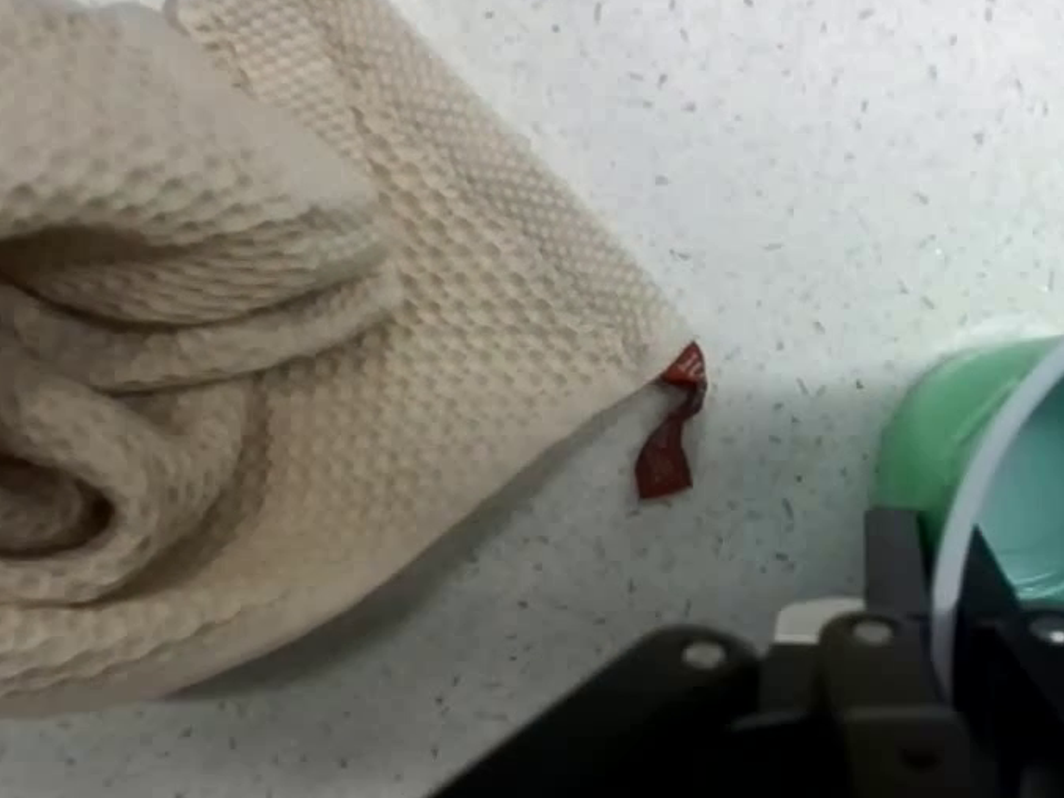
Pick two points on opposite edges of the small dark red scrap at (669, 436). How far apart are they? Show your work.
Real size ≈ 3.5 cm
Edges: (659, 498), (684, 348)
Size in pixels = √((684 − 659)² + (498 − 348)²) = 152 px
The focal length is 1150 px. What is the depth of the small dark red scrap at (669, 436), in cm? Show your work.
Distance = focal length × real size ÷ size in pixels = 1150 × 3.5 ÷ 152 = 26.5 cm
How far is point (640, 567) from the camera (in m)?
0.270
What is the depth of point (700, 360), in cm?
25.8
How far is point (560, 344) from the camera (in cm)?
25.7
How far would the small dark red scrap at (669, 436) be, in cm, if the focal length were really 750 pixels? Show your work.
Distance = focal length × real size ÷ size in pixels = 750 × 3.5 ÷ 152 = 17.3 cm
